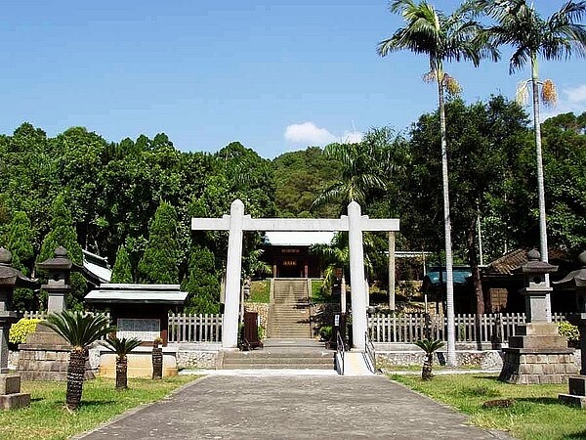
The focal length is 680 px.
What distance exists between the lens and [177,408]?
11.9m

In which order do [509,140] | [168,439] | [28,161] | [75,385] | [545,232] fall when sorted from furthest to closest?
[28,161], [509,140], [545,232], [75,385], [168,439]

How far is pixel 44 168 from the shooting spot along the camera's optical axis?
3688cm

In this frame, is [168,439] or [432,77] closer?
[168,439]

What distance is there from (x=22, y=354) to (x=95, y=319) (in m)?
7.22

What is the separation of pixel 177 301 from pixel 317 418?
10555 mm

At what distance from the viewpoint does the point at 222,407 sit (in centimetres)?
1212

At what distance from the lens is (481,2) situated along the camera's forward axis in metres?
23.4

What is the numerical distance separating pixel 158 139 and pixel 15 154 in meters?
15.2

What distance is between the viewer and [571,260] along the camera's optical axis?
2681 centimetres

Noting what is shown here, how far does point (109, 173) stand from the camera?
34.4m

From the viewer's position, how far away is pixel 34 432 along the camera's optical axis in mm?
9094

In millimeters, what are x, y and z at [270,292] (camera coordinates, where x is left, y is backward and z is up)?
(1607, -47750, -5096)

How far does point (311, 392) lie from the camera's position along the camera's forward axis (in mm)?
14680

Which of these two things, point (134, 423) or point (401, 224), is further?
point (401, 224)

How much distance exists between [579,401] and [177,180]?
25720 millimetres

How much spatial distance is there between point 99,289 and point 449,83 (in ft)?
45.1

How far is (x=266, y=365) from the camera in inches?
876

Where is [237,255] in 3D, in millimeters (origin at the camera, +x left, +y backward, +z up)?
(1965, -24281, -1269)

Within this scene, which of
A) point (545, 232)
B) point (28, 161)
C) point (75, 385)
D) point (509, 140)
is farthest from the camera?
point (28, 161)

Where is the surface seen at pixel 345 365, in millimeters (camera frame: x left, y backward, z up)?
(-1625, -21203, -4510)

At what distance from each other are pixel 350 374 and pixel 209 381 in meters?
4.54

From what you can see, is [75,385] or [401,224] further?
[401,224]
